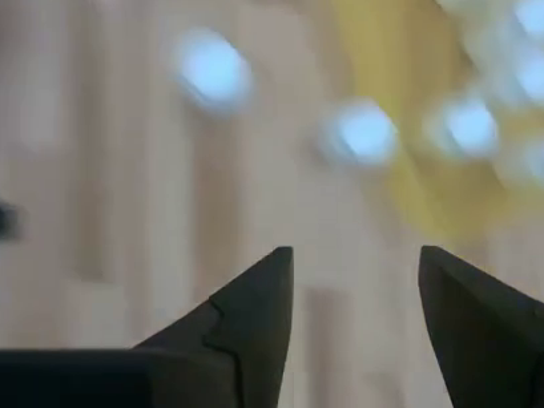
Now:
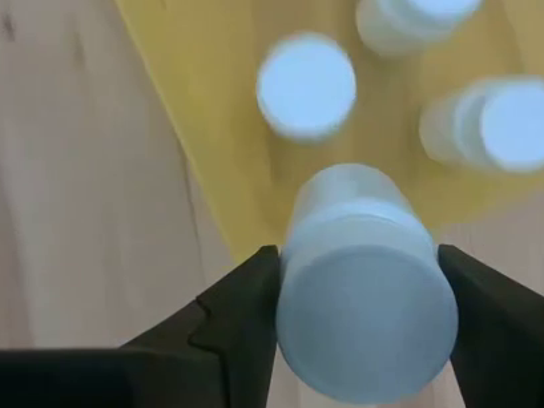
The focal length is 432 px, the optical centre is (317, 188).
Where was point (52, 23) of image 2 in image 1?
[289, 70]
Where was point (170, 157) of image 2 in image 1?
[348, 162]
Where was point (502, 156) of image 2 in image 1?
out of view
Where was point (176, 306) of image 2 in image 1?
[338, 260]
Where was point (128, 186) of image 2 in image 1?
[319, 177]
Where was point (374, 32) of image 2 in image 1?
[480, 102]
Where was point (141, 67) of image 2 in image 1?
[337, 104]
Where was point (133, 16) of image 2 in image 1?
[337, 73]
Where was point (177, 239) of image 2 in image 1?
[345, 215]
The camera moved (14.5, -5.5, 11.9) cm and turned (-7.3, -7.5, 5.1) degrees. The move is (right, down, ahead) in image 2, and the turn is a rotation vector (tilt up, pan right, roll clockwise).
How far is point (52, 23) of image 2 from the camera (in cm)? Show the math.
Match in image 1: (289, 70)
Lens distortion: small
Corrected for the turn = (289, 70) rotated by (7.3, 7.5, -5.1) degrees = (332, 9)
Shift in x = 332 - 52 = 280 px
Pixels from centre = 332 - 317 = 15 px
Depth = (focal length × move right - pixels from centre × move ahead) / shift = (432 × 14.5 - 15 × 11.9) / 280 = (6264 - 178.5) / 280 = 6085.5 / 280 = 21.7 cm
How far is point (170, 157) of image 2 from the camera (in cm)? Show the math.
Match in image 1: (348, 162)
Lens distortion: small
Corrected for the turn = (348, 162) rotated by (7.3, 7.5, -5.1) degrees = (402, 100)
Shift in x = 402 - 170 = 232 px
Pixels from centre = 402 - 317 = 85 px
Depth = (focal length × move right - pixels from centre × move ahead) / shift = (432 × 14.5 - 85 × 11.9) / 232 = (6264 - 1011.5) / 232 = 5252.5 / 232 = 22.6 cm
